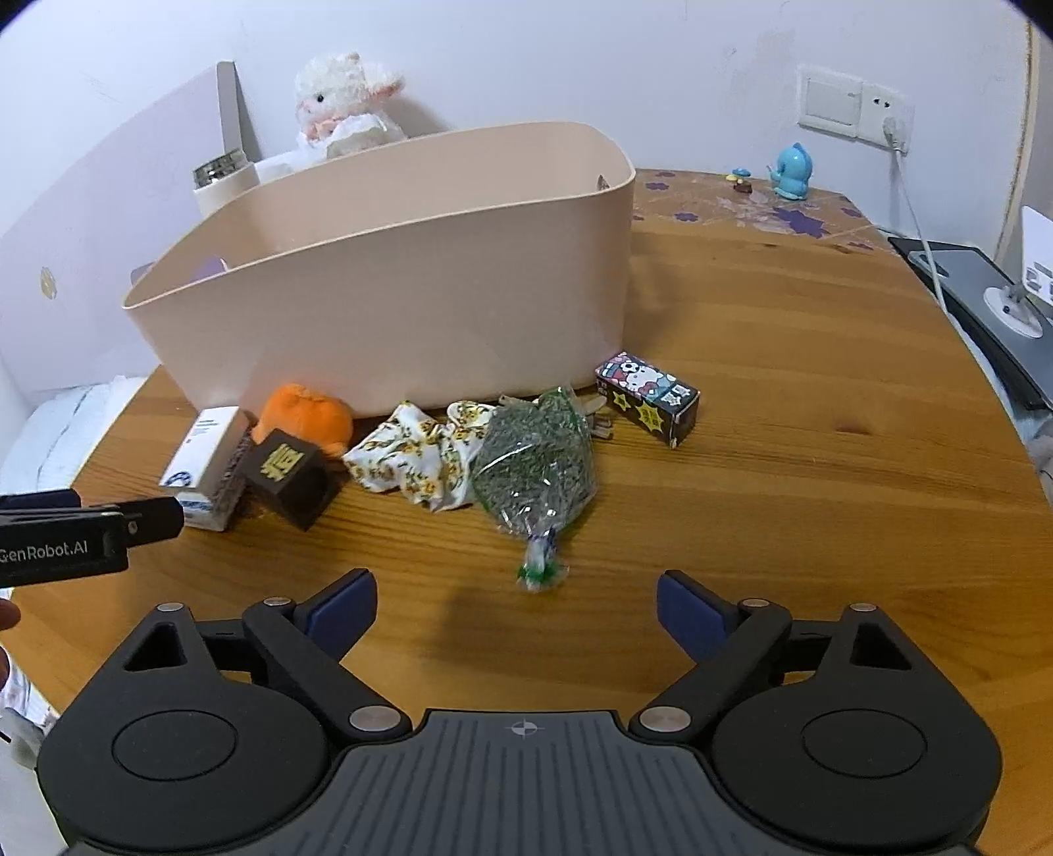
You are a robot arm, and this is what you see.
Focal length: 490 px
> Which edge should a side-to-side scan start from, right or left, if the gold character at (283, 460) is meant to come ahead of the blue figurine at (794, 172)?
left
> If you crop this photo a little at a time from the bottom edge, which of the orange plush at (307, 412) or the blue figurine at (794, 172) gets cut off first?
the orange plush
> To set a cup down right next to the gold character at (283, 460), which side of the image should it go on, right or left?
left
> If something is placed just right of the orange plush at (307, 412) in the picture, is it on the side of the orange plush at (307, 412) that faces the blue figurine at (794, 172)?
yes
